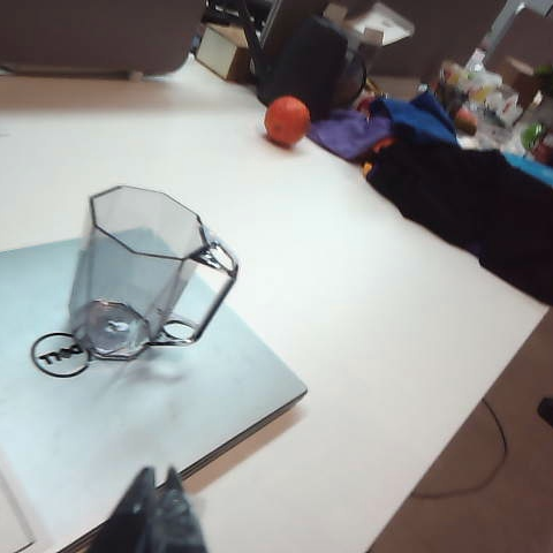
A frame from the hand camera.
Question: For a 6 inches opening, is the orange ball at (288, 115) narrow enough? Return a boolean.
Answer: True

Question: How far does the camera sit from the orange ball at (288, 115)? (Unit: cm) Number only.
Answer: 85

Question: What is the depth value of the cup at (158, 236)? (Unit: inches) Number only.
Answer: 15

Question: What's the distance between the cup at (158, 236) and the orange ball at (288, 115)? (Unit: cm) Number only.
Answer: 56

